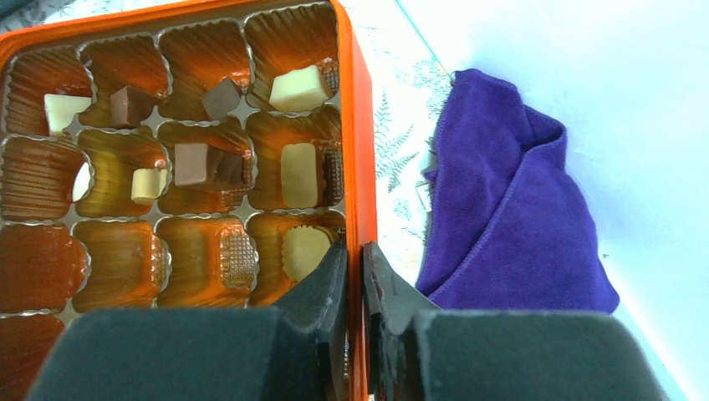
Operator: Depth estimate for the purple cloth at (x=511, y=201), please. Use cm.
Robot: Somewhere near 30.4 cm.
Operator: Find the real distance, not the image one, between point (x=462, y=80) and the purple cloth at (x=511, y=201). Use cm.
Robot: Looks like 12.7 cm.
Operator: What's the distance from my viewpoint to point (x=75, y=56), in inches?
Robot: Its depth is about 6.9 in.
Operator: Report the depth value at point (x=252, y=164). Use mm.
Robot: It's roughly 193 mm from the lens.
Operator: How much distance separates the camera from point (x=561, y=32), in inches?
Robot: Roughly 10.9 in from the viewpoint.
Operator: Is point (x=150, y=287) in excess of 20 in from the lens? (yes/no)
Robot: No.
